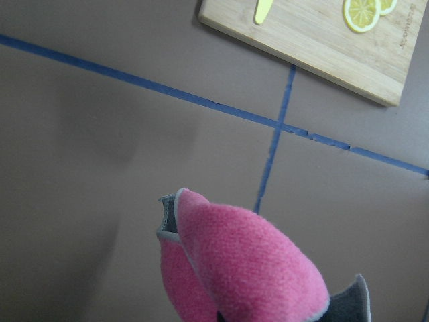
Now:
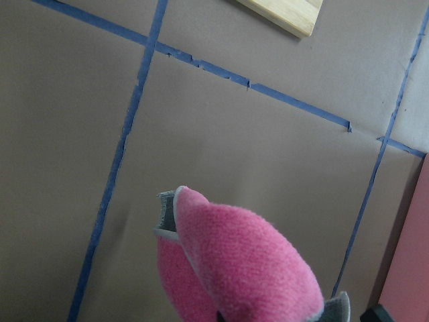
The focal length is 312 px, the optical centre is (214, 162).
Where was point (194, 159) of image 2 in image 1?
[309, 213]
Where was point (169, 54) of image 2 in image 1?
[291, 132]
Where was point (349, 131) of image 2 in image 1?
out of view
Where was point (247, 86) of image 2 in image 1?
[348, 149]
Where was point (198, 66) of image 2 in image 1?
[312, 138]
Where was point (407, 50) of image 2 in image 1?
out of view
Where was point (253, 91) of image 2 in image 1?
[352, 153]
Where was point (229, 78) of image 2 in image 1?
[335, 145]
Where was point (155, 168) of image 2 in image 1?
[280, 222]
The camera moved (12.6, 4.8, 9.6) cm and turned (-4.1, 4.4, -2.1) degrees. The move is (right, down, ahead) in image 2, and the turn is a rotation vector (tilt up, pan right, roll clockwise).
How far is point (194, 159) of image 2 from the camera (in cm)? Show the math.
Match in image 1: (309, 213)
Lens distortion: small
Without the rotation = (309, 213) rotated by (4.1, -4.4, 2.1) degrees = (281, 192)
Shift in x = 281 - 194 = 87 px
Pixels from centre = 281 - 214 = 67 px
Depth = (focal length · move right - pixels from centre · move ahead) / shift = (312 · 12.6 - 67 · 9.6) / 87 = (3931.2 - 643.2) / 87 = 3288 / 87 = 37.8 cm
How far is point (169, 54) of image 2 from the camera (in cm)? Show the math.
Match in image 1: (291, 132)
Lens distortion: small
Without the rotation = (291, 132) rotated by (4.1, -4.4, 2.1) degrees = (268, 112)
Shift in x = 268 - 169 = 99 px
Pixels from centre = 268 - 214 = 54 px
Depth = (focal length · move right - pixels from centre · move ahead) / shift = (312 · 12.6 - 54 · 9.6) / 99 = (3931.2 - 518.4) / 99 = 3412.8 / 99 = 34.5 cm
